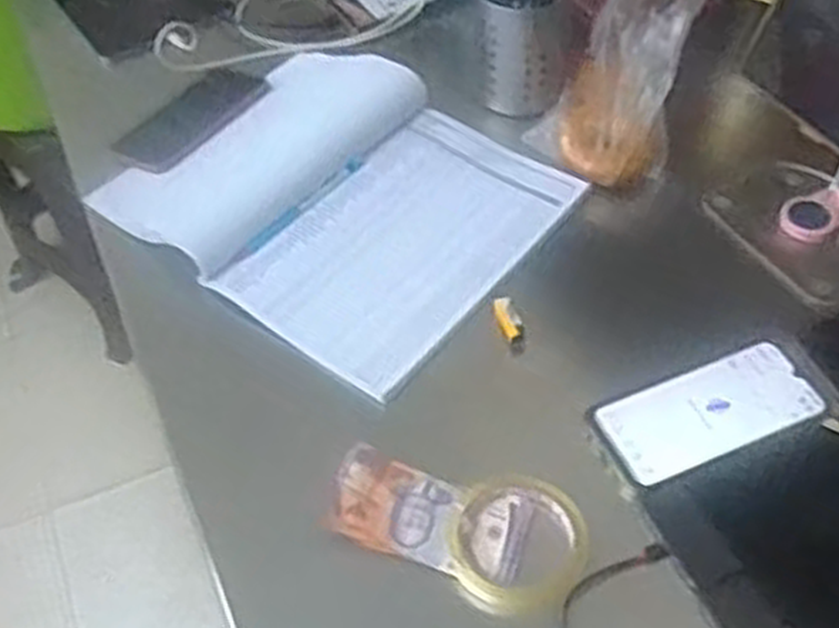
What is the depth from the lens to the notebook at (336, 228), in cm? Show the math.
Edge pixels: (126, 167), (420, 368)
True size parallel to the image plane ~ 32.3 cm
Size in the image = sqrt((420 - 126)**2 + (368 - 167)**2) = 356 px
Focal length ~ 1020 px
Depth = focal length * true size / size in the image = 1020 * 32.3 / 356 = 92.5 cm
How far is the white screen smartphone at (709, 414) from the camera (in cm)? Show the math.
Edge pixels: (609, 454), (803, 373)
True size parallel to the image plane ~ 15.7 cm
Size in the image = sqrt((803 - 609)**2 + (454 - 373)**2) = 210 px
Depth = focal length * true size / size in the image = 1020 * 15.7 / 210 = 76.3 cm
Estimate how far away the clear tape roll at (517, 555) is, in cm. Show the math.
Edge pixels: (447, 545), (588, 545)
True size parallel to the image plane ~ 9.9 cm
Size in the image = 588 - 447 = 141 px
Depth = focal length * true size / size in the image = 1020 * 9.9 / 141 = 71.6 cm
